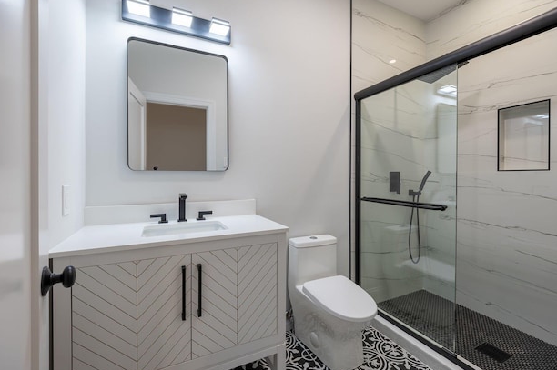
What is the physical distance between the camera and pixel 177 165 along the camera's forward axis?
5.44 ft

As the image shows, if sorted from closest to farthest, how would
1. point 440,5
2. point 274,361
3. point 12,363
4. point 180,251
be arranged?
point 12,363 < point 180,251 < point 274,361 < point 440,5

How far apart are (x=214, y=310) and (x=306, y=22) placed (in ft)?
6.93

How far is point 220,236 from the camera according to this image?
1270 mm

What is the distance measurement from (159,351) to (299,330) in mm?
1002

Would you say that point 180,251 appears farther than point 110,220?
No

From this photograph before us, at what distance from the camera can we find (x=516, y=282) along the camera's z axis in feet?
6.37

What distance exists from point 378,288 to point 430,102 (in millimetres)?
1506

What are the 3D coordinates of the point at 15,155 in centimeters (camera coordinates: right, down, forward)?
(-50, -6, 51)

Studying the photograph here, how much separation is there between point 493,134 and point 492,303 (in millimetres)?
1345

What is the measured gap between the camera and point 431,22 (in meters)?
2.54

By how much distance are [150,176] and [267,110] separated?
2.97 feet

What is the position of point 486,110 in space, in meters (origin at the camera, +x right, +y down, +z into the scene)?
(1.71, -0.61, 2.13)

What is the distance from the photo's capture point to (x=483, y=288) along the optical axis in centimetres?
212

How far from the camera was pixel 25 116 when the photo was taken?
1.79 feet

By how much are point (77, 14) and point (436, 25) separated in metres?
2.87

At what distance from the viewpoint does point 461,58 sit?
1.47 m

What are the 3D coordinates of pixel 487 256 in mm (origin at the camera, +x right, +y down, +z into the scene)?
(1689, 581, 2108)

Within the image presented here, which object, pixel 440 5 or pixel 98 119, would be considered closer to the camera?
pixel 98 119

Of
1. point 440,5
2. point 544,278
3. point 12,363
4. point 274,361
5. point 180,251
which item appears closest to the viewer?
point 12,363

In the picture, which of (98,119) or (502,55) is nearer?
(98,119)

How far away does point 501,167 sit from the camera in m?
2.03

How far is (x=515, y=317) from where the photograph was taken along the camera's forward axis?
194 cm
